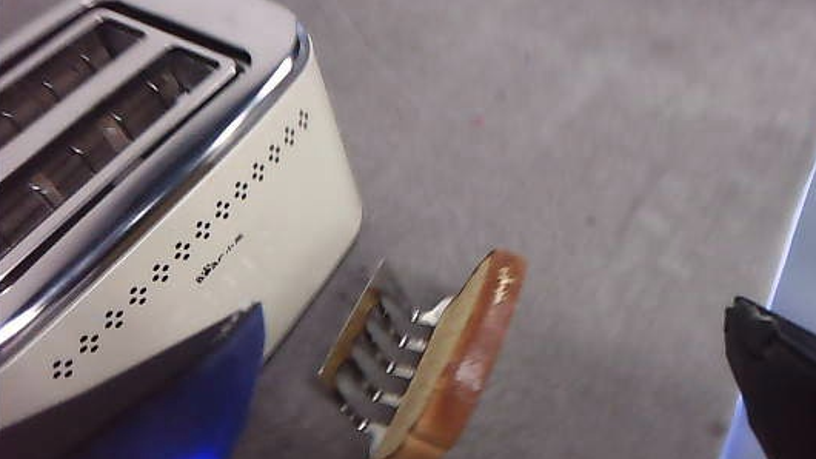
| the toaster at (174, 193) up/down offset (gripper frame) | down 4.2 centimeters |
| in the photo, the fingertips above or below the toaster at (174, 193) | below |
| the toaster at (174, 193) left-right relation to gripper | left |
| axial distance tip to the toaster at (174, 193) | 17.5 centimeters |
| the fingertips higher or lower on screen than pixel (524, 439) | higher |
